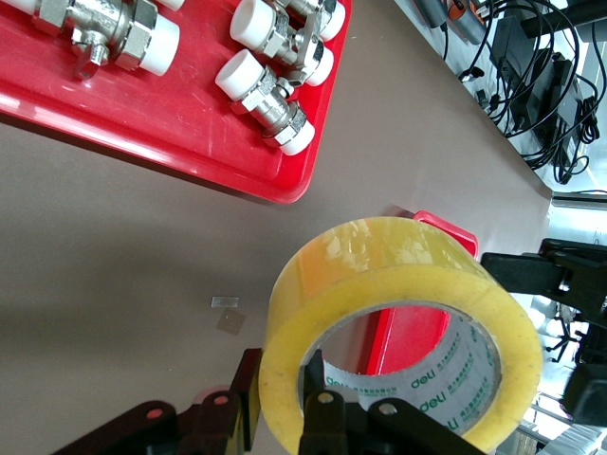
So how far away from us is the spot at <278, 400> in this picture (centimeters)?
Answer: About 14.4 cm
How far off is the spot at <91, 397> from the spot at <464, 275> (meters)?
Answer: About 0.330 m
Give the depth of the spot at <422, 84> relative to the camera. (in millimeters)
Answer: About 581 mm
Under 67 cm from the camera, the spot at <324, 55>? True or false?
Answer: True
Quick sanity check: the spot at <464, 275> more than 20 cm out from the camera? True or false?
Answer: False
